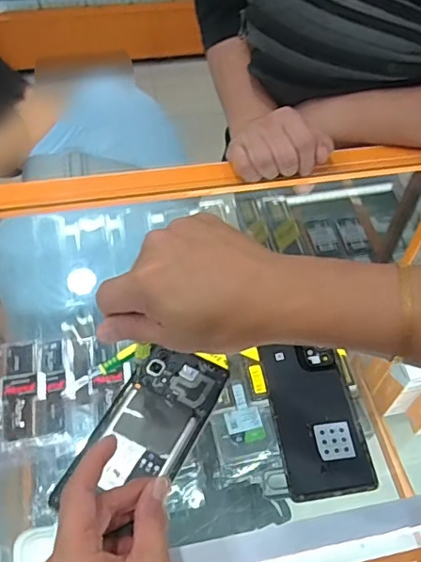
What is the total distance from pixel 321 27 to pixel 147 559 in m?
0.53

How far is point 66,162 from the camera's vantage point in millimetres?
777

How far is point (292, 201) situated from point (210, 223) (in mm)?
629

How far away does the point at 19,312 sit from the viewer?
0.80 meters

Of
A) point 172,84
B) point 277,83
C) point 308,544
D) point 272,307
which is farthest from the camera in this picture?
point 172,84

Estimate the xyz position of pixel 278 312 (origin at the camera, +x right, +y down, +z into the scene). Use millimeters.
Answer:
(39, 18, 300)

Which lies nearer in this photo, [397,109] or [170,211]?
[397,109]

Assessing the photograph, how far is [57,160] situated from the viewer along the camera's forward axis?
77.9 cm

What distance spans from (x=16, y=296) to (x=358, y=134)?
0.52 metres

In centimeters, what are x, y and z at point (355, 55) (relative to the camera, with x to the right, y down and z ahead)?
(15.8, -24.4, 58.1)

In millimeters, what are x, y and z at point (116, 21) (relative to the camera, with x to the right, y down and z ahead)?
(-403, -1124, 2383)

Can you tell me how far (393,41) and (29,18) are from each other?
215.1 centimetres

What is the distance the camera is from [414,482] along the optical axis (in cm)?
113.3

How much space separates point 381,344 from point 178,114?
8.227ft

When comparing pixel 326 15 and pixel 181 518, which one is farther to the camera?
pixel 181 518

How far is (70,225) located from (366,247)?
49.0 cm

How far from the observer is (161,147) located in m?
0.88

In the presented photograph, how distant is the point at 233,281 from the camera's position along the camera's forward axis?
0.987 ft

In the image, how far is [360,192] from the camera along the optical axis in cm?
96.2

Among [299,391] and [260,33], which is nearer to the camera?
[299,391]

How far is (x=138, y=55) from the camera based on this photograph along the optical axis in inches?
98.72

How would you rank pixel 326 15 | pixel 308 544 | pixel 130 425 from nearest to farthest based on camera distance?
1. pixel 308 544
2. pixel 130 425
3. pixel 326 15

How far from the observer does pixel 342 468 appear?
0.41 metres
